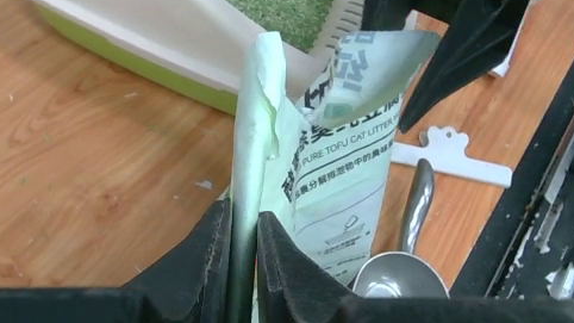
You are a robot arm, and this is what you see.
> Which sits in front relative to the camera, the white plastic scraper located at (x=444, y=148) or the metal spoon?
The metal spoon.
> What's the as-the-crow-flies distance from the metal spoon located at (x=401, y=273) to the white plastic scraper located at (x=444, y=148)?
About 14.8 cm.
